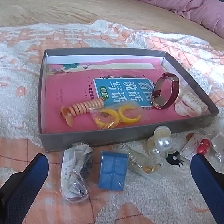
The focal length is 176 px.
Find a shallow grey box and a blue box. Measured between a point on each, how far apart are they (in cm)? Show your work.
Shallow grey box: at (127, 138), depth ≈ 24.4 cm
Blue box: at (113, 173), depth ≈ 18.5 cm
Difference in the image plane ≈ 3.6 cm
Depth difference = 24.4 - 18.5 = 5.9 cm
Distance = √(difference in the image plane² + depth difference²) = √(3.6² + 5.9²) = 6.9 cm
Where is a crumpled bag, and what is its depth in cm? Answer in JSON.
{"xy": [76, 171], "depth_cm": 17.9}
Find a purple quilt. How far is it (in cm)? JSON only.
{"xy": [201, 9], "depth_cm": 101.4}
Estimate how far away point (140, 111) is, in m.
0.284
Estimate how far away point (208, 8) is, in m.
0.973
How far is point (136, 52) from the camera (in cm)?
41.4
